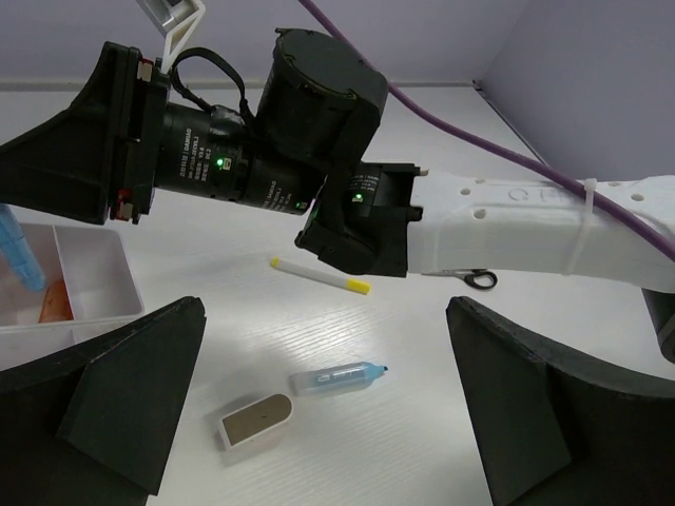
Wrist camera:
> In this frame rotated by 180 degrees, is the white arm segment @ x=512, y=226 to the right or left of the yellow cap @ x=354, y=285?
left
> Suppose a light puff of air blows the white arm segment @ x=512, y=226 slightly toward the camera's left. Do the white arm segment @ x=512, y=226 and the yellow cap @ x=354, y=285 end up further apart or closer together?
closer together
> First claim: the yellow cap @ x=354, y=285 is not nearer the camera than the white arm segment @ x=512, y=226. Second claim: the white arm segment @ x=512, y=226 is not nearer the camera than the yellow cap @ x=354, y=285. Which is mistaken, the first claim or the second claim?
the second claim
